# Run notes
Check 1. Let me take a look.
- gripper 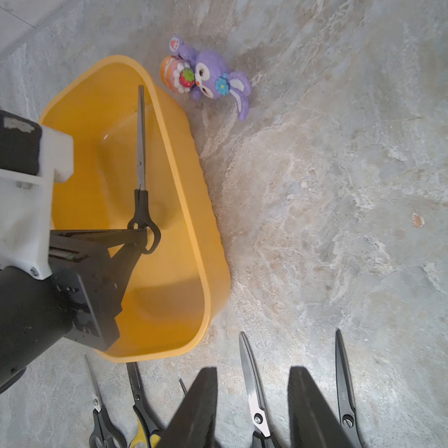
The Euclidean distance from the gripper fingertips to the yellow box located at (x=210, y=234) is 16.6cm.
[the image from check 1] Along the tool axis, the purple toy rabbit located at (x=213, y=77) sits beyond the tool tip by 19.6cm.
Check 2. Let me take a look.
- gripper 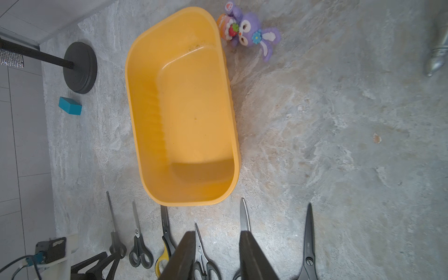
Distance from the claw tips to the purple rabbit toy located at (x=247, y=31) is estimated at 23.6cm.
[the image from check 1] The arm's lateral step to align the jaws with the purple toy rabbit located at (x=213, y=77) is 3.6cm left.
